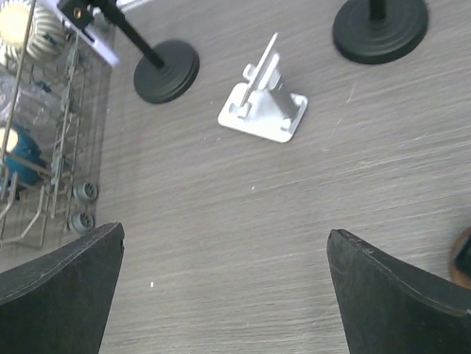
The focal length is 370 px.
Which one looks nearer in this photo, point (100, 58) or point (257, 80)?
point (257, 80)

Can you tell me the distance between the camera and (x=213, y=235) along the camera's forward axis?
0.447m

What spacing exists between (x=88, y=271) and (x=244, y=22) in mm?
526

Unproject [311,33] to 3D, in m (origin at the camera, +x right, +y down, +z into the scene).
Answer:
(0.103, -0.194, 0.510)

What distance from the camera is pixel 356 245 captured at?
120 millimetres

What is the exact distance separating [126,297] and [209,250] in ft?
0.412

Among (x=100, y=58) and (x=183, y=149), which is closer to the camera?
(x=183, y=149)

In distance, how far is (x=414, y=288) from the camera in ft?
0.280

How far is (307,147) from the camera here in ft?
1.462

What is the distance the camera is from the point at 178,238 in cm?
46.2

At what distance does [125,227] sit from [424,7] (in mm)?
463

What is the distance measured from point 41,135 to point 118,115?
0.117 meters

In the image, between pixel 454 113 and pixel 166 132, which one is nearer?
pixel 454 113

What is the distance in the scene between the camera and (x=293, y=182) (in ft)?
1.424

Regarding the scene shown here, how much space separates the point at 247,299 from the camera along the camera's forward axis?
0.400 meters

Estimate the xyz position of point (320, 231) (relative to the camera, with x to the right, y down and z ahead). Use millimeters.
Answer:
(92, 59, 401)

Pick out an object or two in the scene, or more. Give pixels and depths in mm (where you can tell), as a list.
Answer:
- black stand bases (165, 70): 563 mm
- empty white phone stand (262, 99)

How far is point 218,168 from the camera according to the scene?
0.482 meters
